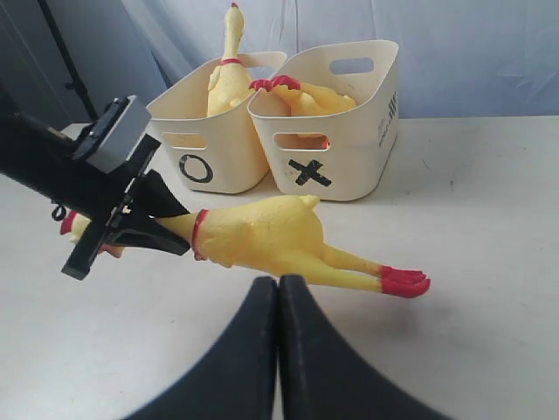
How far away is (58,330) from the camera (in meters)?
0.540

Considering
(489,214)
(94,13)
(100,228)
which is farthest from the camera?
(94,13)

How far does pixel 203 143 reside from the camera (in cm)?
63.4

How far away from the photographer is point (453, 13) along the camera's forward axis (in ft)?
2.436

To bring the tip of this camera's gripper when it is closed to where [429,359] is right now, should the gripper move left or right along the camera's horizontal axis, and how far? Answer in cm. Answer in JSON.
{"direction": "right", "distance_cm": 13.8}

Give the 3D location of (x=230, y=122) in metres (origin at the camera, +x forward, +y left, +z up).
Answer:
(0.598, 0.067, 0.097)

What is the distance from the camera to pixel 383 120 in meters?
0.592

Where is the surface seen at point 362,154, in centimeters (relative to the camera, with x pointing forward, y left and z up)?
(55.7, -10.8, 4.8)

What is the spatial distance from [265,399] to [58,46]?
4.291 feet

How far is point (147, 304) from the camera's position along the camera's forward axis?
540 millimetres

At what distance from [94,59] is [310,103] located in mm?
989

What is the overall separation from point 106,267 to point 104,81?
970 mm

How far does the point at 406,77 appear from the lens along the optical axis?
0.855 m

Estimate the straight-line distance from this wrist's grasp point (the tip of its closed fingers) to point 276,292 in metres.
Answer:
0.018

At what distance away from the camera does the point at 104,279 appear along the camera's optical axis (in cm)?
59.9

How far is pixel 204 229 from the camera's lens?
14.38 inches

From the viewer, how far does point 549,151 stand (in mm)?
590

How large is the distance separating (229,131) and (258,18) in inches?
16.54

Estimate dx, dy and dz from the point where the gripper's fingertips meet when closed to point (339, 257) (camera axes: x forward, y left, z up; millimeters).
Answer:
(245, -52, -24)

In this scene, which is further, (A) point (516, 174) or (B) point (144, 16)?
(B) point (144, 16)

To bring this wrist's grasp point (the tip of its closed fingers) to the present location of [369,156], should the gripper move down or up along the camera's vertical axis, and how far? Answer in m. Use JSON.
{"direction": "up", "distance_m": 0.079}

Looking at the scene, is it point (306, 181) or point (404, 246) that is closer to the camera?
point (404, 246)

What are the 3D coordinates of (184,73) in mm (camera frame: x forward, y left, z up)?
(1230, 266, 338)

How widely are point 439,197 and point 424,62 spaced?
0.361 meters

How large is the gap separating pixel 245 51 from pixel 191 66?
0.798 ft

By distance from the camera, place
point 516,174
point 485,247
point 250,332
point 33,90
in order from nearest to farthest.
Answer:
point 250,332
point 485,247
point 516,174
point 33,90

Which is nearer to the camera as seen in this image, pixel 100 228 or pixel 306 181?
pixel 100 228
